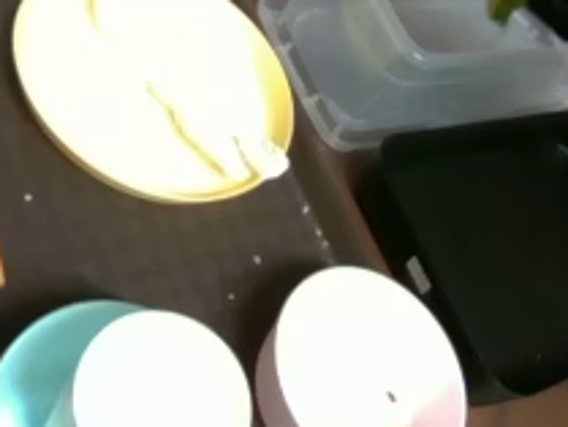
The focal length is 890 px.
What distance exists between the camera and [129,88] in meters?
0.538

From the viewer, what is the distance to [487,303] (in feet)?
1.998

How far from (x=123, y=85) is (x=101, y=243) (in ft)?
0.364

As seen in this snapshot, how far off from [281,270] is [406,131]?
0.178 metres

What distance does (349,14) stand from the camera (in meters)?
0.591

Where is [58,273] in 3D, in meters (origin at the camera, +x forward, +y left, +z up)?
(0.459, 0.117, -0.031)

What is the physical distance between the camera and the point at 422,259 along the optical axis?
56.5cm

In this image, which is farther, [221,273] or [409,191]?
[409,191]

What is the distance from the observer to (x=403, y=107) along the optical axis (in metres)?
0.627

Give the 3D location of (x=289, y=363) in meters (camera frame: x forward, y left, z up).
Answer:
(0.496, -0.003, -0.082)

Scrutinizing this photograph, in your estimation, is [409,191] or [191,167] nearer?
[191,167]

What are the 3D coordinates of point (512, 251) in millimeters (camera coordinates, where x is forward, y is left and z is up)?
(649, -165, -27)

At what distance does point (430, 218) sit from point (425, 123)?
81mm

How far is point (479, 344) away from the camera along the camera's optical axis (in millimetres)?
544

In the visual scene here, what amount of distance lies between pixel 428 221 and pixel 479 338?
0.087m

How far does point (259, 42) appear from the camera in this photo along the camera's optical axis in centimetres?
59.5

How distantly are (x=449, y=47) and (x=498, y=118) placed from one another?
71 millimetres

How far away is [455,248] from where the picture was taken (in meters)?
0.621

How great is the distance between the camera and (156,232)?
502 millimetres

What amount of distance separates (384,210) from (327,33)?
131 millimetres
